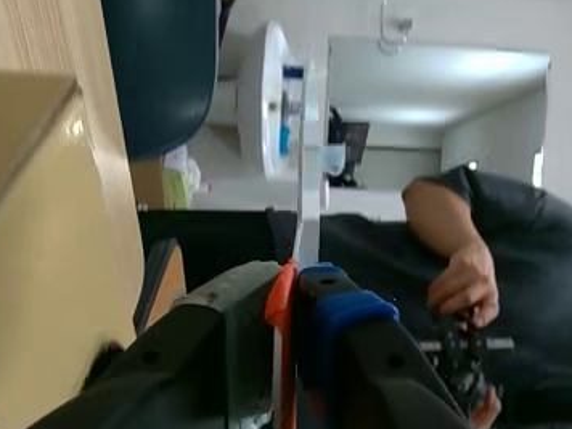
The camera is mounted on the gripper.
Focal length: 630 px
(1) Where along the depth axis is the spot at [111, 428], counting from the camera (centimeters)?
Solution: About 7.2 centimeters
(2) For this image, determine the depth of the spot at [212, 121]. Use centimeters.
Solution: About 244.3 centimeters
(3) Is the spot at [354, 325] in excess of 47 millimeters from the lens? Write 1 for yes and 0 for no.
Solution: 1
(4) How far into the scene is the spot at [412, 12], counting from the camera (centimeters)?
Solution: About 258.3 centimeters
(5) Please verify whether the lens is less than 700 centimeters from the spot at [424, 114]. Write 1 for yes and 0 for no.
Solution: 1
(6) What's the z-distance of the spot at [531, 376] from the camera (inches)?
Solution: About 41.0 inches
